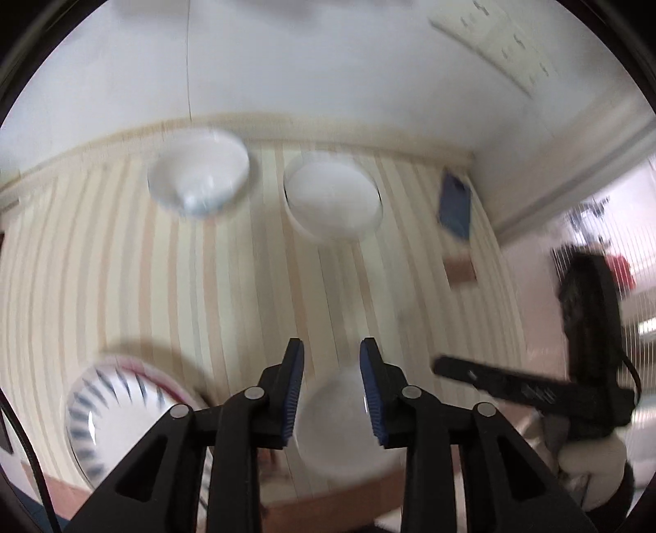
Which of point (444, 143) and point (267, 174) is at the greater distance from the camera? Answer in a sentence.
I'd go with point (444, 143).
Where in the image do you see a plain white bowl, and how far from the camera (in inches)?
(332, 203), 14.0 inches
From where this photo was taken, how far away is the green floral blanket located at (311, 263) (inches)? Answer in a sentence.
I don't see the green floral blanket anywhere in the frame.
